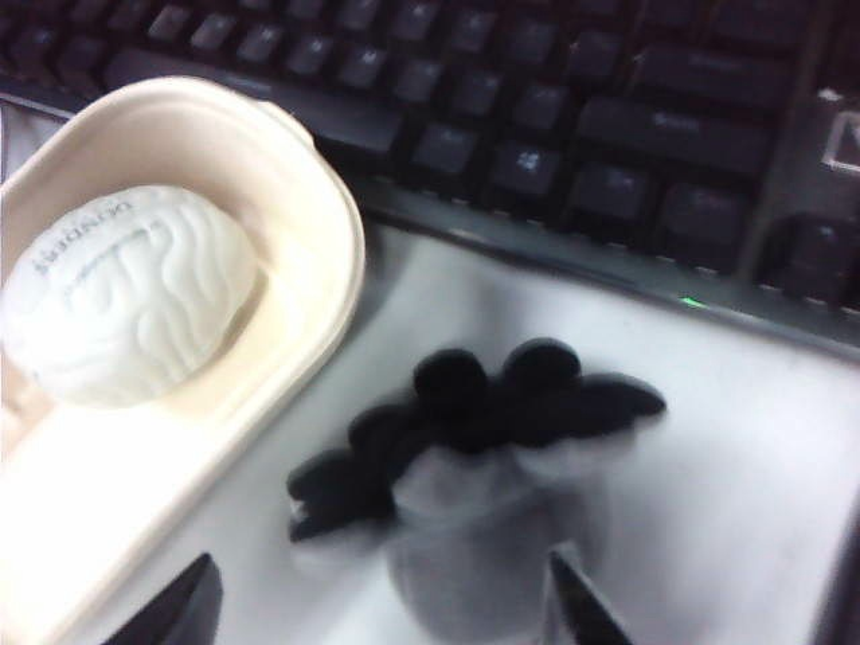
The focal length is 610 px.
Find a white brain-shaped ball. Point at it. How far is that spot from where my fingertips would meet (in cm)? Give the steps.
Where the fingertips would meet: at (380, 558), depth: about 9.6 cm
White brain-shaped ball: at (129, 296), depth: about 16.3 cm
Ahead = object depth - fingertip depth = 16.3 - 9.6 = 6.7 cm
Right of the fingertips: about -7.3 cm
Down from the fingertips: about -4.4 cm
Distance = sqrt(ahead^2 + right^2 + down^2) = sqrt(6.7^2 + (-7.3)^2 + (-4.4)^2) = 10.8 cm
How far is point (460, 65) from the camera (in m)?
0.180
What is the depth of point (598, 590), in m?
0.166
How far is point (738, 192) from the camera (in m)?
0.153
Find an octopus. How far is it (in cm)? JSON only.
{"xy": [472, 457], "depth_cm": 10.7}
